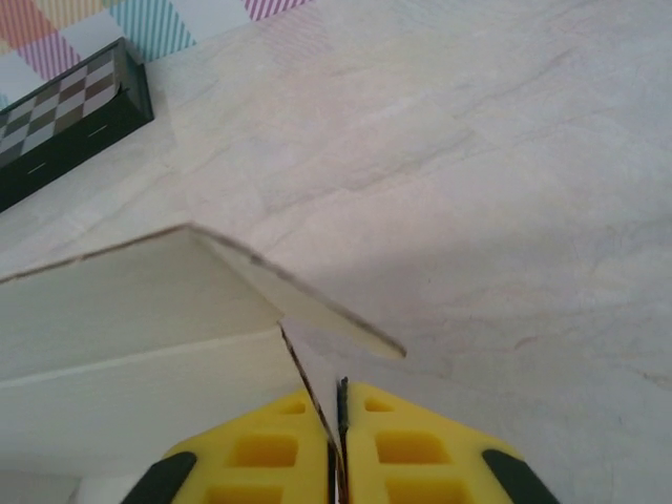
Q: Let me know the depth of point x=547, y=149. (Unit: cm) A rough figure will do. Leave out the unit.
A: 25
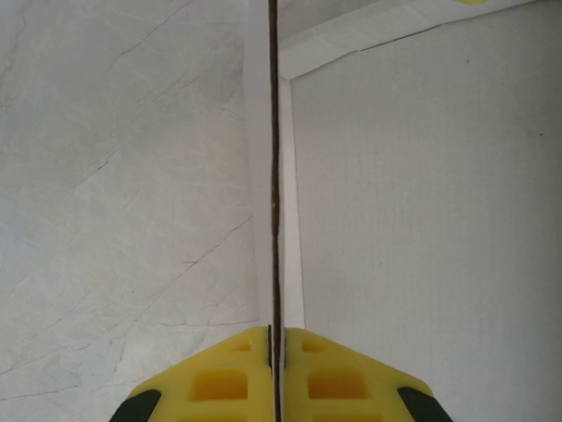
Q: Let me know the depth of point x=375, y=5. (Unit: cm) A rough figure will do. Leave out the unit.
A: 20
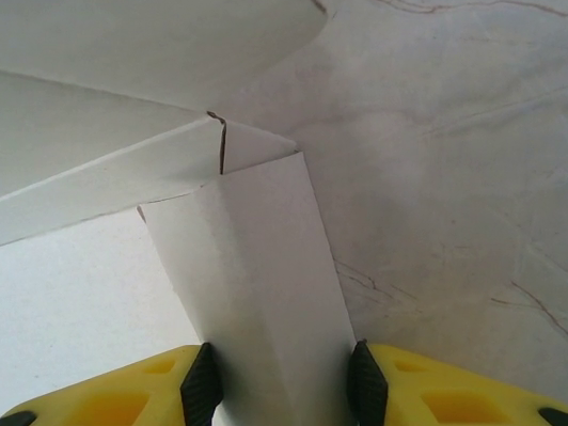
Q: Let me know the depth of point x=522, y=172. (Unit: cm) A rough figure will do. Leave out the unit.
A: 8
